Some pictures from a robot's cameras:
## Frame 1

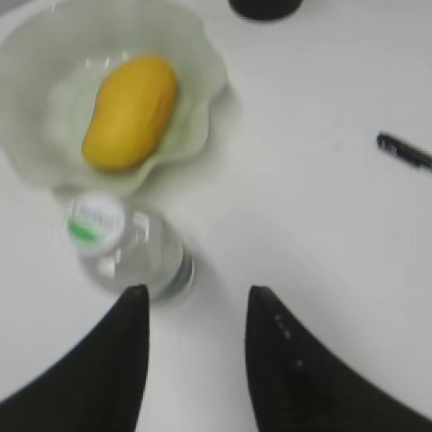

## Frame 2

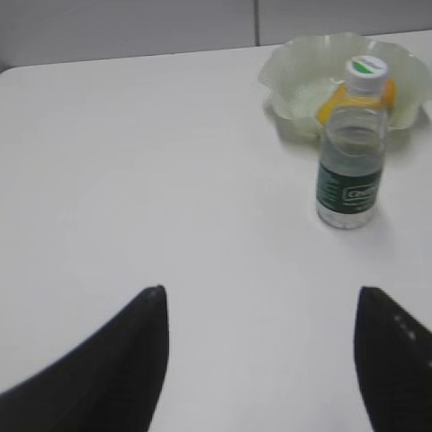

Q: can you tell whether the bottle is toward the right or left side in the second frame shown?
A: right
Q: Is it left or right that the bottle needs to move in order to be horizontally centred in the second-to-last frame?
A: right
